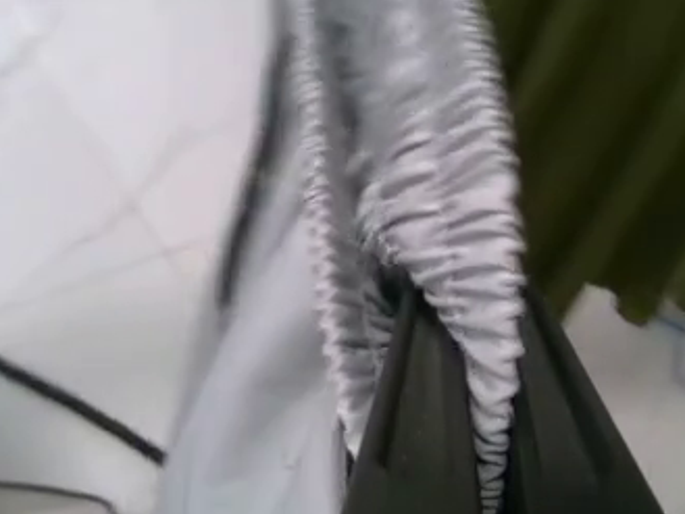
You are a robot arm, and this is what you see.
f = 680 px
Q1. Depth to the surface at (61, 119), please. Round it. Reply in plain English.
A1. 1.4 m.

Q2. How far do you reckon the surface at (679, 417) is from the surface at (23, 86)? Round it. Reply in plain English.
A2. The distance is about 1.5 m.

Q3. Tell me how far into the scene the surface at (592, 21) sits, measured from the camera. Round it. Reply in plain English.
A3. Around 0.5 m.

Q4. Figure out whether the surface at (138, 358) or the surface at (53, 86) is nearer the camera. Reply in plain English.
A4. the surface at (138, 358)

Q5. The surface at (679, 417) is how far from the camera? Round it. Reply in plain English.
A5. It's 1.2 m away.

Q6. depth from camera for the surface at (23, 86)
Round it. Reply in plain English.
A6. It's about 1.5 m away.

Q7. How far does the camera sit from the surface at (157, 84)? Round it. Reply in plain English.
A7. I'd estimate 1.6 m.

